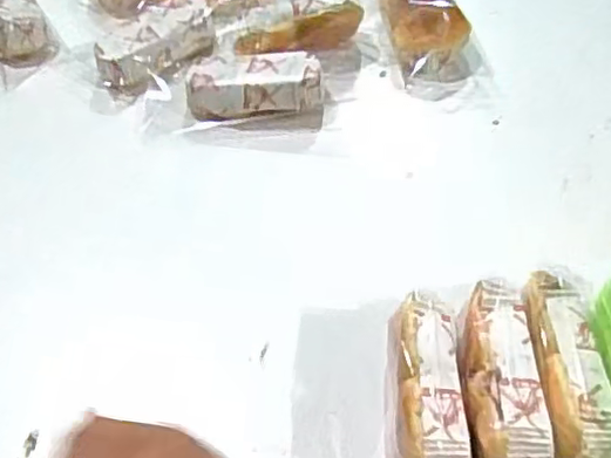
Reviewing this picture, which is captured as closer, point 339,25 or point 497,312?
point 497,312

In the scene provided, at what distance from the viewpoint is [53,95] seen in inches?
29.32

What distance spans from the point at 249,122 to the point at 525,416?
410mm

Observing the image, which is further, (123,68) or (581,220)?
(123,68)

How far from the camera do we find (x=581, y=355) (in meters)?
0.458

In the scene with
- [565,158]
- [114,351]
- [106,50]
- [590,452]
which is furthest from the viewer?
[106,50]

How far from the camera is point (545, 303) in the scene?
486 mm

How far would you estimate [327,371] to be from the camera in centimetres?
52.7

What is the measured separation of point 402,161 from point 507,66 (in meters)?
0.174

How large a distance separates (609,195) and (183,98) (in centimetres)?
42.4

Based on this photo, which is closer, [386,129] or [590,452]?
[590,452]

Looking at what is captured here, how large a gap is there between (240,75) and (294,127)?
2.94 inches

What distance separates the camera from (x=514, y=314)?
476 mm

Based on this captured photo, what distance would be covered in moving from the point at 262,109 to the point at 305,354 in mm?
265

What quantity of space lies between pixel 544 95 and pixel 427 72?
0.119 m

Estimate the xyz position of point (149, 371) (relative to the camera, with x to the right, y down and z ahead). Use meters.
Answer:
(-0.123, 0.113, 0.540)

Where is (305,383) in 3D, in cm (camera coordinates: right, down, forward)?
(0.0, 11.7, 52.1)

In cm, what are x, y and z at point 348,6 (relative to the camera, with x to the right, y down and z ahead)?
(4.5, -23.3, 72.6)

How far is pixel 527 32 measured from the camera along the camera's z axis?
0.778 meters

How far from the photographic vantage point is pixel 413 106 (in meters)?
0.708

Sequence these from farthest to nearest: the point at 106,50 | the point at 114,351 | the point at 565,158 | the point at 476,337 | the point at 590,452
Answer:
the point at 106,50 > the point at 565,158 > the point at 114,351 > the point at 476,337 > the point at 590,452

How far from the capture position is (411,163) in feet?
2.160

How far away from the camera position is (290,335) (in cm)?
54.6
